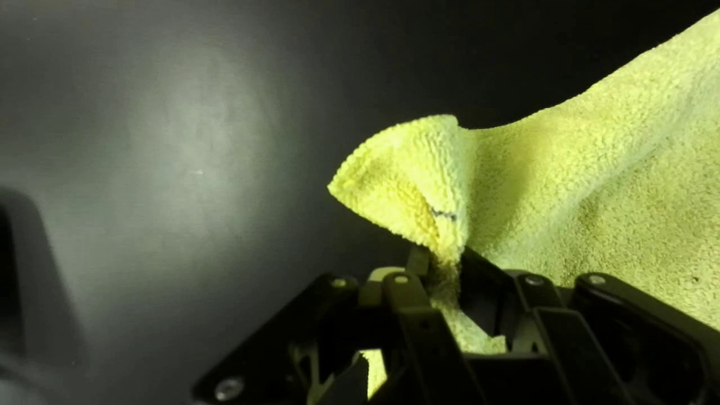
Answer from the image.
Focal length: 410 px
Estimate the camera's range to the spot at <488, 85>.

About 9.3 inches from the camera.

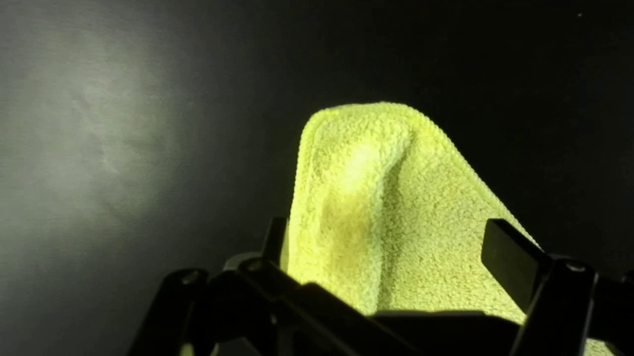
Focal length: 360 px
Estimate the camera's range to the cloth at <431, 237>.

About 7.3 inches from the camera.

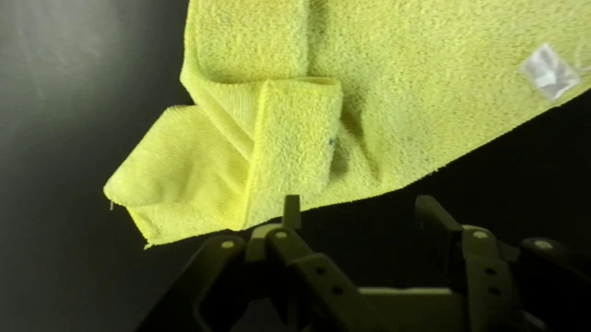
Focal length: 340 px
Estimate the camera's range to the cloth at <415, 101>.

About 8.4 inches from the camera.

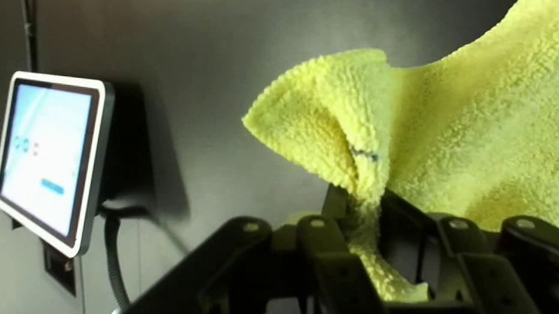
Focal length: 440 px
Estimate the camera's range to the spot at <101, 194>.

About 23.1 inches from the camera.

